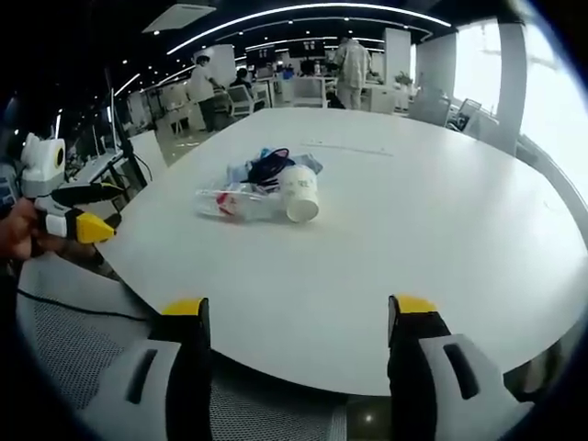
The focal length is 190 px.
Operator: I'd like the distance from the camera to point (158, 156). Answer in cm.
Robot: 161.8
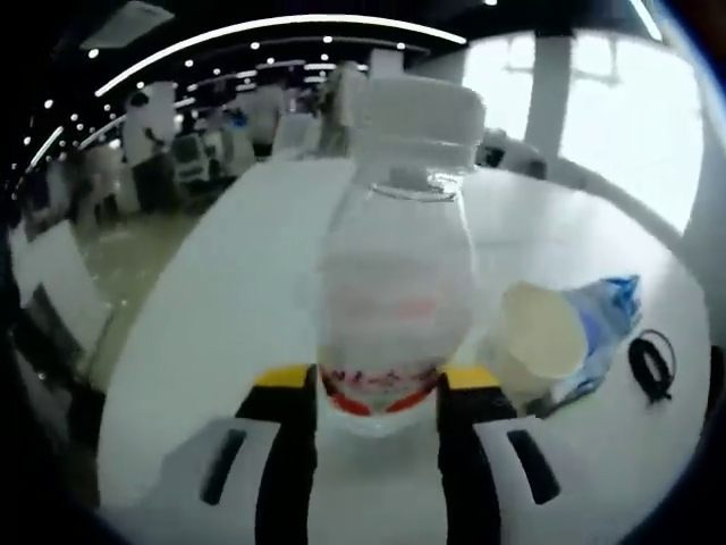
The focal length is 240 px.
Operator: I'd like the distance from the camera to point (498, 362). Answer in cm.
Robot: 11.9
